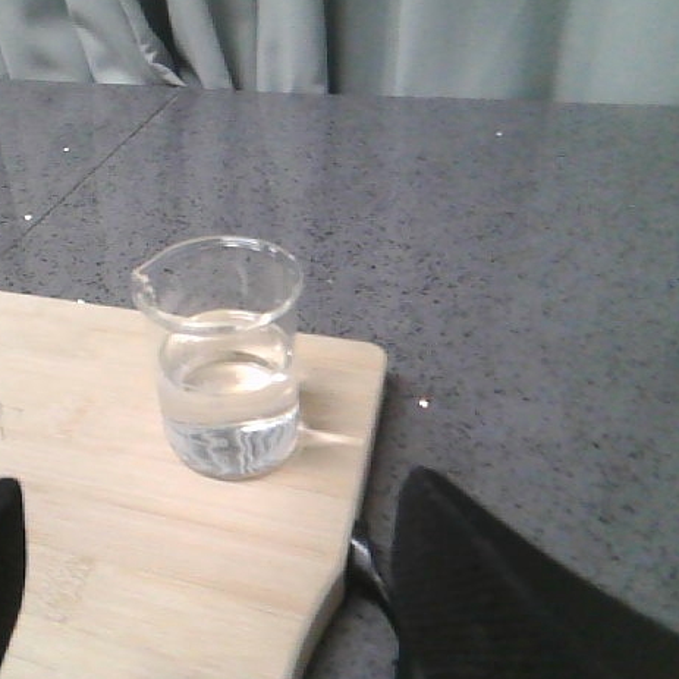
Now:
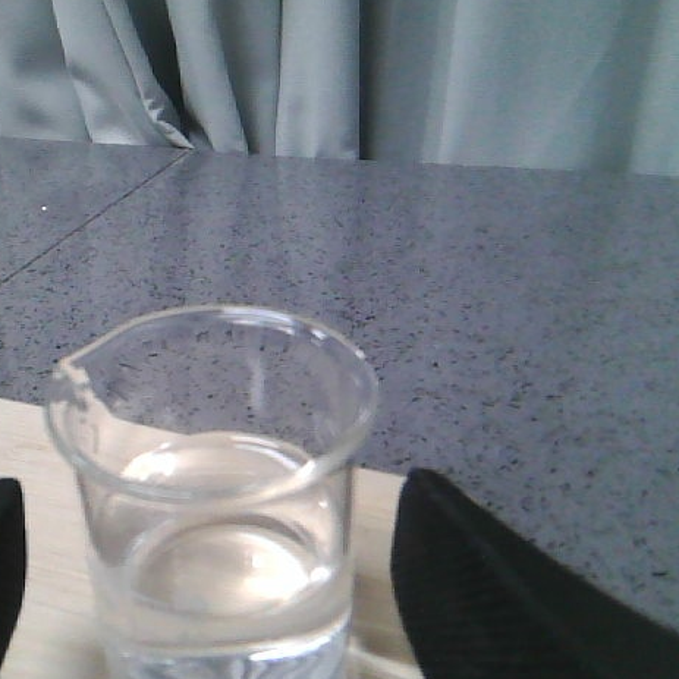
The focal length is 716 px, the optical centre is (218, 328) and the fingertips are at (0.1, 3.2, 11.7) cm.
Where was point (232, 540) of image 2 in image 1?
[230, 367]
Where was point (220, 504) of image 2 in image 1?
[226, 336]
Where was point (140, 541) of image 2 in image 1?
[184, 367]
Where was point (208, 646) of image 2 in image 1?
[221, 423]
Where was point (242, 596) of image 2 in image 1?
[238, 390]
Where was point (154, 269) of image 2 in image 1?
[163, 200]
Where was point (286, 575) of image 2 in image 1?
[260, 380]
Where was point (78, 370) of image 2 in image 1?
[143, 275]
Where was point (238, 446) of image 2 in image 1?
[232, 316]
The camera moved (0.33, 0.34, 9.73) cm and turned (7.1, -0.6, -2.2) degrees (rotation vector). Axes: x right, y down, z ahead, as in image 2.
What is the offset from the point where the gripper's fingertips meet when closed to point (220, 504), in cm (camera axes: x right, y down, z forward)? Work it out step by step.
Match in image 1: (226, 336)
Lens distortion: small
Without the rotation = (226, 336) rotated by (-7.1, 0.6, 2.2) degrees = (232, 426)
Parallax in y = 426 - 504 = -78 px
Pixels from centre = 426 - 328 = 98 px
Depth = (focal length × move down - pixels from centre × move ahead) / parallax = (716 × 0.34 - 98 × 9.73) / (-78) = (243.44 - 953.54) / (-78) = -710.1 / (-78) = 9.1 cm
Right of the camera = (x - centre x) × depth / focal length = (220 - 218) × 9.1 / 716 = 0.0 cm
Down from the camera = (y - centre y) × depth / focal length = (504 - 328) × 9.1 / 716 = 2.2 cm
From the fingertips = (right, down, depth) - fingertips = (0.0, 2.2, 9.1) - (0.1, 3.2, 11.7) = (-0.1, -1.0, -2.6) cm
Between the fingers? no
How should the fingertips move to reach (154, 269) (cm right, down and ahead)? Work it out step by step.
Match in image 1: (163, 200)
Lens distortion: small
Without the rotation = (163, 200) rotated by (-7.1, 0.6, 2.2) degrees = (174, 288)
Parallax in x = 174 - 154 = 20 px
Pixels from centre = 174 - 218 = -44 px
Depth = (focal length × move right - pixels from centre × move ahead) / parallax = (716 × 0.33 - (-44) × 9.73) / 20 = (236.28 - (-428.12)) / 20 = 664.4 / 20 = 33.2 cm
Right of the camera = (x - centre x) × depth / focal length = (154 - 218) × 33.2 / 716 = -3.0 cm
Down from the camera = (y - centre y) × depth / focal length = (269 - 328) × 33.2 / 716 = -2.7 cm
From the fingertips = (right, down, depth) - fingertips = (-3.0, -2.7, 33.2) - (0.1, 3.2, 11.7) = (-3.1, -5.9, 21.5) cm
Between the fingers? no
